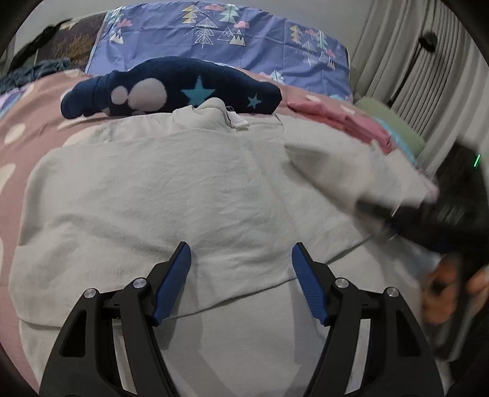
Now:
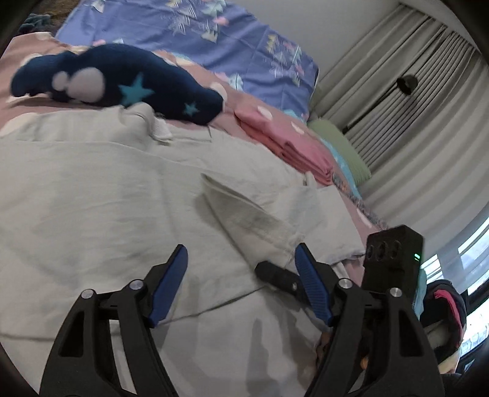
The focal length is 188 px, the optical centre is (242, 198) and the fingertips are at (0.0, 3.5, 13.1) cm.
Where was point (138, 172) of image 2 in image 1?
[231, 150]
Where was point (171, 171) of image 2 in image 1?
[260, 147]
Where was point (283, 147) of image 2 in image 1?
[344, 122]
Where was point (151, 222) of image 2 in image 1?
[255, 190]
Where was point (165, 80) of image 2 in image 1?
[224, 78]
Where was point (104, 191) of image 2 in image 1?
[203, 168]
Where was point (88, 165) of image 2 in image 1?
[178, 150]
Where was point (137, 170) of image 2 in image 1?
[229, 149]
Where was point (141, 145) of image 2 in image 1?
[225, 130]
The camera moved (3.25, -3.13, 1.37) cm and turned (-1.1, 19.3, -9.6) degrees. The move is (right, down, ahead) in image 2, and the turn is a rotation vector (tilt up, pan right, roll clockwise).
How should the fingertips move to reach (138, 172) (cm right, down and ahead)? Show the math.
Same point in image 1: (231, 150)
Lens distortion: noticeable, but triangulation still works here
With the camera's turn undone = (231, 150) rotated by (1.1, -19.3, 9.6) degrees = (173, 136)
Parallax in y = 136 - 172 = -36 px
Pixels from centre = 136 - 198 = -62 px
Depth = (focal length * move down - pixels from centre * move ahead) / parallax = (188 * (-3.13) - (-62) * 1.37) / (-36) = (-588.44 - (-84.94)) / (-36) = -503.5 / (-36) = 14.0 cm
Right of the camera ~ -8.8 cm
Down from the camera ~ -2.2 cm
Offset = (right, down, depth) - fingertips = (-8.8, -2.2, 14.0) - (0.0, 3.5, 13.1) = (-8.8, -5.7, 0.9) cm
If I closed now, would that point be between the fingertips? no
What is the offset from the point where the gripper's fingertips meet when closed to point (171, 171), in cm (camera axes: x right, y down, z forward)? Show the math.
Same point in image 1: (260, 147)
Lens distortion: too large to triangulate
Depth ~ 17.8 cm
Right of the camera ~ -7.2 cm
Down from the camera ~ -2.7 cm
Offset = (right, down, depth) - fingertips = (-7.2, -2.7, 17.8) - (0.0, 3.5, 13.1) = (-7.2, -6.2, 4.7) cm
If I closed now, would that point be between the fingertips? no
